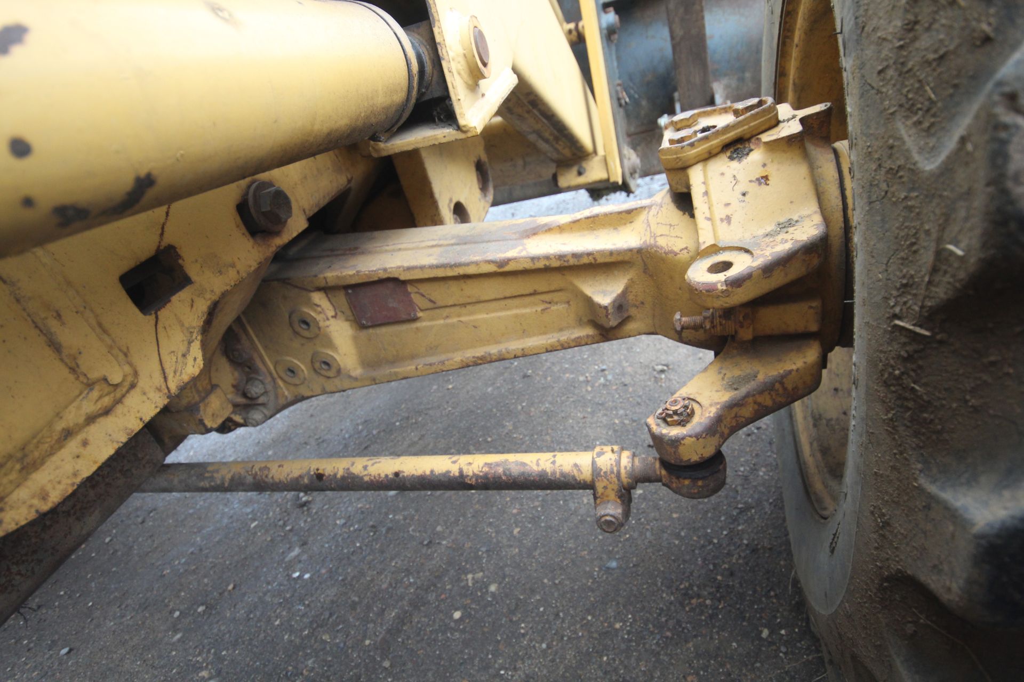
(1) How far into the scene is the tie rod located at 454,475, counting from the camera?
A) 2.016 metres
B) 0.931 metres
Solution: B) 0.931 metres
(2) Could you check if the metal bracket located at 737,394 is closer to the camera than 1.6 metres?
A) Yes
B) No
Solution: A) Yes
(3) What margin of depth does the spot at pixel 10,424 have over the spot at pixel 1016,64?
A) 1.201 metres
B) 0.262 metres
C) 0.561 metres
Solution: B) 0.262 metres
(4) Which is further into the scene, the spot at pixel 258,335 or the spot at pixel 258,242?
A) the spot at pixel 258,242
B) the spot at pixel 258,335
Solution: B) the spot at pixel 258,335
